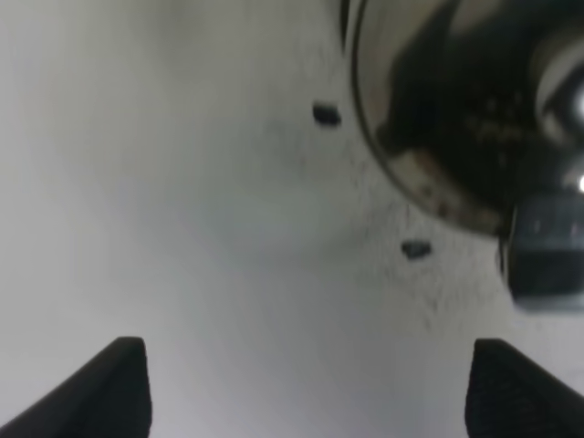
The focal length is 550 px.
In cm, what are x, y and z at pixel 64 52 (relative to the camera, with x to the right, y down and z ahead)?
(-9.1, -6.6, 22.6)

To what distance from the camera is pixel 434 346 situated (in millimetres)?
255

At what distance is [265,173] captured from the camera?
230 millimetres

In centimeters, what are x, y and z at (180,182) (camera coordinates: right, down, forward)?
(-4.8, -1.5, 24.1)

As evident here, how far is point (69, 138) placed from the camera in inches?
9.62

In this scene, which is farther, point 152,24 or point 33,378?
point 33,378

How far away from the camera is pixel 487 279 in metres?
0.232

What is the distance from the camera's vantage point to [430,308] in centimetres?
24.5

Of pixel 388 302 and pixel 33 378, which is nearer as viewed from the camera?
pixel 388 302

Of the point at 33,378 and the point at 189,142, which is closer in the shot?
the point at 189,142

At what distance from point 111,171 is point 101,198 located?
0.016 m

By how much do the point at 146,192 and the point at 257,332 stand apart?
0.087m

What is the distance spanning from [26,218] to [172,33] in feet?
0.410

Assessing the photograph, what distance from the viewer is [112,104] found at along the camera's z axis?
0.761ft

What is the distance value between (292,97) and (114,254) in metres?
0.121

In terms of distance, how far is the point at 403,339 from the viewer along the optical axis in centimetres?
25.6

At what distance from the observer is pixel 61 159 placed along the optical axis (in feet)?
0.822
